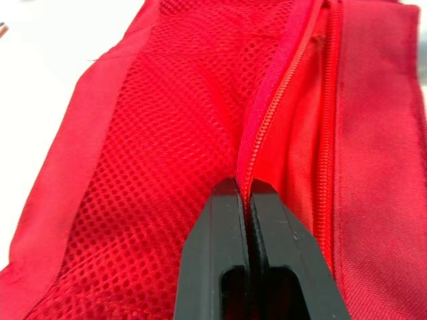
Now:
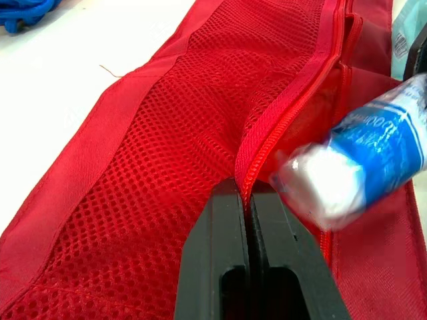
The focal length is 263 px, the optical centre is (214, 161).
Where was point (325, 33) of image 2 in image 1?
out of view
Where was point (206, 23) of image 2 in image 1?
out of view
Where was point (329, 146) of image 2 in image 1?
moved
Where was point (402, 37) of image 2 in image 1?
out of view
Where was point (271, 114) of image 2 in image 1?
moved
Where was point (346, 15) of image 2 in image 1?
out of view
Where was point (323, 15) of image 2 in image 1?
out of view
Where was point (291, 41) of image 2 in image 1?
out of view
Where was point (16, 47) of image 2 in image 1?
out of view
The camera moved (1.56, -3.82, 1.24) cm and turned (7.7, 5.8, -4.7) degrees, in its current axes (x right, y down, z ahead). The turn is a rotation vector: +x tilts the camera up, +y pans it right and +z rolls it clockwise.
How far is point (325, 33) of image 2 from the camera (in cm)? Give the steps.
Same point in image 1: out of view, so can't triangulate
Estimated depth ≈ 15.2 cm
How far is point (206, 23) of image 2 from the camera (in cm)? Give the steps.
Same point in image 1: out of view, so can't triangulate
Estimated depth ≈ 18.2 cm
